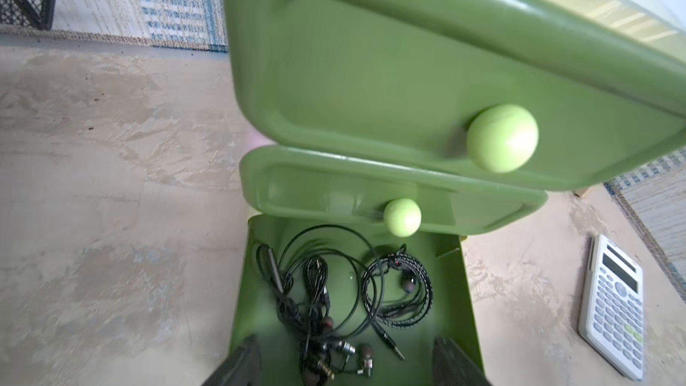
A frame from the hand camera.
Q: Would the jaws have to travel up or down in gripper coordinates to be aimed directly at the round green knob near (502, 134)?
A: Up
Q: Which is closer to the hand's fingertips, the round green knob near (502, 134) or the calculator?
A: The round green knob
